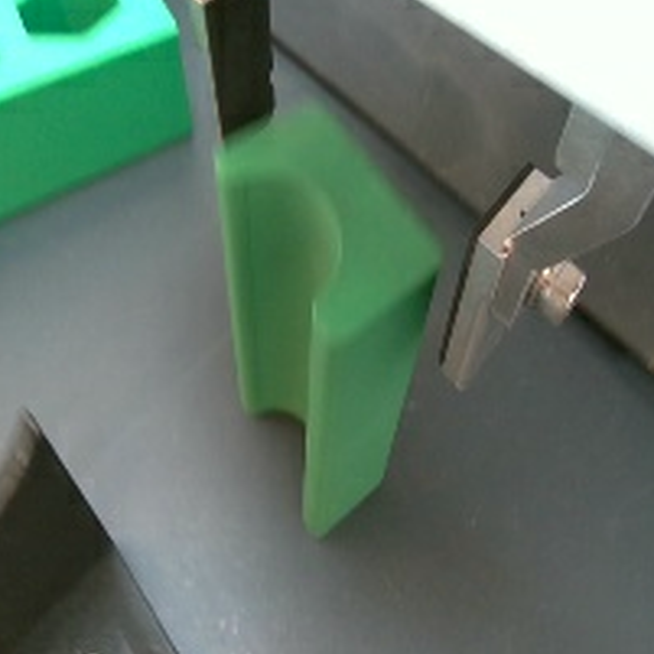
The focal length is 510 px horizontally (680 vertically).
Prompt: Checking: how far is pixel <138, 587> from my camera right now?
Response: 7.1 inches

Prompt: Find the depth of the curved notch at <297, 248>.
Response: 6.0 inches

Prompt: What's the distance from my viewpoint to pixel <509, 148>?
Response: 10.2 inches

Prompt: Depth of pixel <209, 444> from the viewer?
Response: 8.3 inches

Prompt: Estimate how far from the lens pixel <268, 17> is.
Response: 5.7 inches

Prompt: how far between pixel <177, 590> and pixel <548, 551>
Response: 5.6 inches

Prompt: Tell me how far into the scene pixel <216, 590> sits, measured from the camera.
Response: 7.3 inches

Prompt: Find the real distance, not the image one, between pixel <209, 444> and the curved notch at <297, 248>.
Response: 3.5 inches

